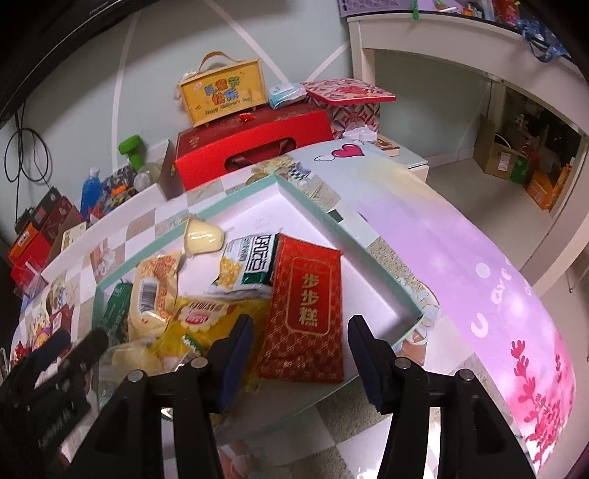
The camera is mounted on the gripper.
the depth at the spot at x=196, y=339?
Around 139 millimetres.
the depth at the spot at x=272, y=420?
Around 134 millimetres.
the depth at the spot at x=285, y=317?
Around 151 millimetres.
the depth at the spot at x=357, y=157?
Around 319 millimetres.
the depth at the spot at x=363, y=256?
Around 178 millimetres.
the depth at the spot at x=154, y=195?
Around 331 millimetres.
